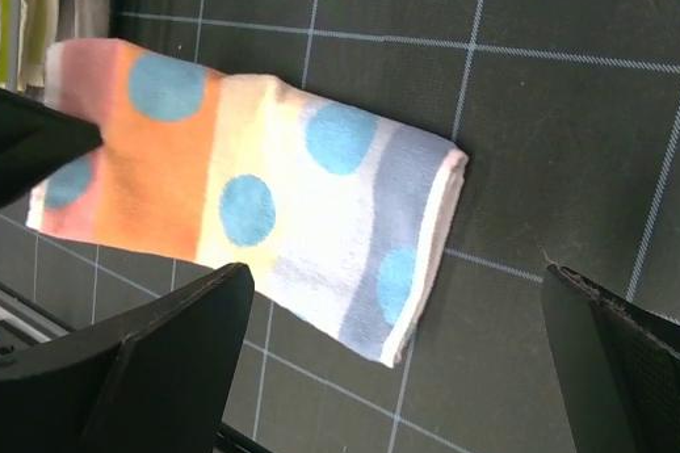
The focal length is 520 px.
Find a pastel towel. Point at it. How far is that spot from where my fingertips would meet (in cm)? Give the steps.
Where the fingertips would meet: at (394, 277), depth ≈ 14.9 cm
Pastel towel: at (219, 168), depth ≈ 33.2 cm
Forward = object depth - fingertip depth = 33.2 - 14.9 = 18.3 cm
Right of the fingertips ≈ -11.6 cm
Down from the fingertips ≈ -4.8 cm
Straight-line distance = sqrt(forward^2 + right^2 + down^2) = sqrt(18.3^2 + (-11.6)^2 + (-4.8)^2) = 22.2 cm
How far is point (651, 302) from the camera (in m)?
0.23
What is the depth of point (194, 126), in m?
0.32
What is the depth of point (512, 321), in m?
0.27
